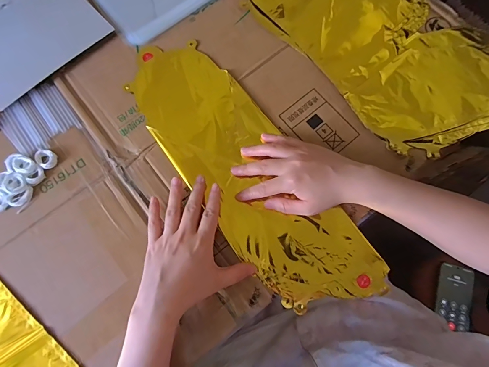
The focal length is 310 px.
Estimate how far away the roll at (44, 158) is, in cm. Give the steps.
Opposite edges: (34, 159), (58, 159)
Real size ~ 3.1 cm
Apparent size = 58 - 34 = 24 px
Depth = focal length * real size / apparent size = 310 * 3.1 / 24 = 40.0 cm
